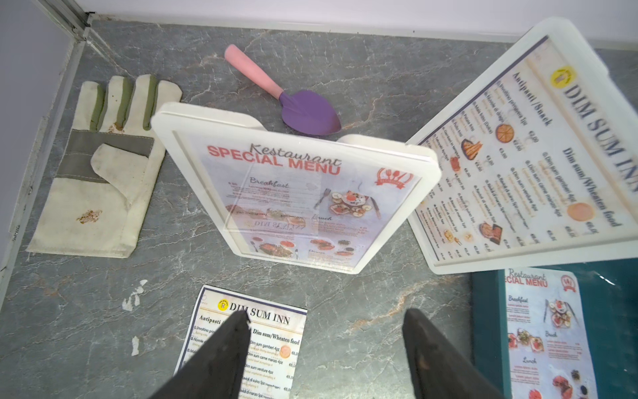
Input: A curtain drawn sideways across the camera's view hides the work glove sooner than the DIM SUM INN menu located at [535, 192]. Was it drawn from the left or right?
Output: Left.
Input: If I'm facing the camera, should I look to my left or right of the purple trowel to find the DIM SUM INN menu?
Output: Left.
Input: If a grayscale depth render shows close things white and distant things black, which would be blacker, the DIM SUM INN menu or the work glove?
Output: The work glove.
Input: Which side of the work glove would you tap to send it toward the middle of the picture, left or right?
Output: Left.
